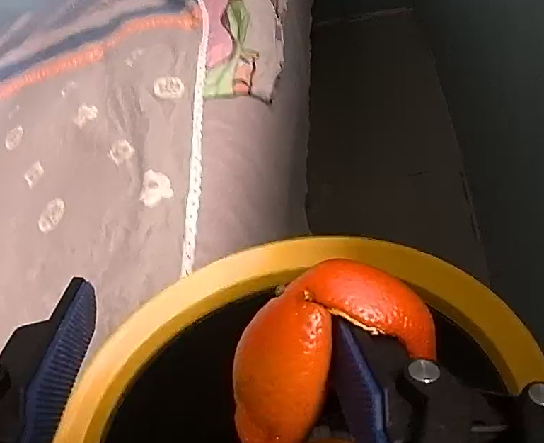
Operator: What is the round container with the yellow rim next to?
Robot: Patterned gray cloth
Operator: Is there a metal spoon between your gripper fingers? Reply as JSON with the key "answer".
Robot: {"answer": "no"}
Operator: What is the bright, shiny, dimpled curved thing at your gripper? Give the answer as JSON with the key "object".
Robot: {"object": "orange peel"}
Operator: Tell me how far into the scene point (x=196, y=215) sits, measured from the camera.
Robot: 424 mm
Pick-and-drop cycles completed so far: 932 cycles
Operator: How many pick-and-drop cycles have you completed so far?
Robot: I have completed 932 cycles so far.
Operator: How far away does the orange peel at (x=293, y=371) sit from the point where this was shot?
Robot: 107 mm
